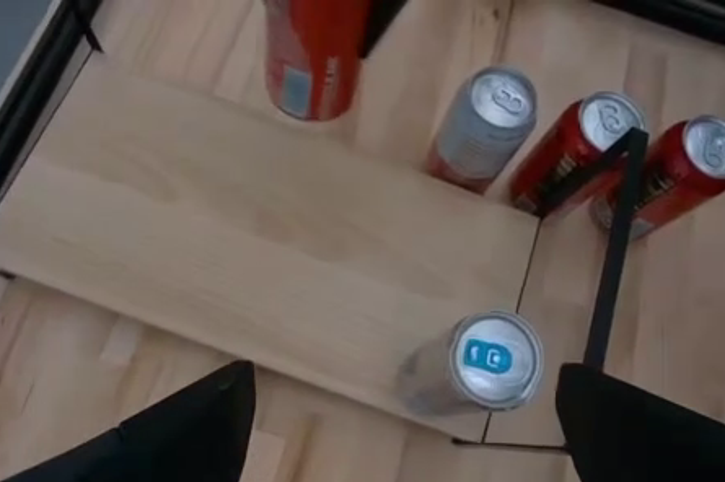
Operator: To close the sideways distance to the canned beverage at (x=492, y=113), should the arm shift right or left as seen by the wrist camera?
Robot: Right.
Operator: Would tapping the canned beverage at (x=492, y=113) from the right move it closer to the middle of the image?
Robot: Yes.
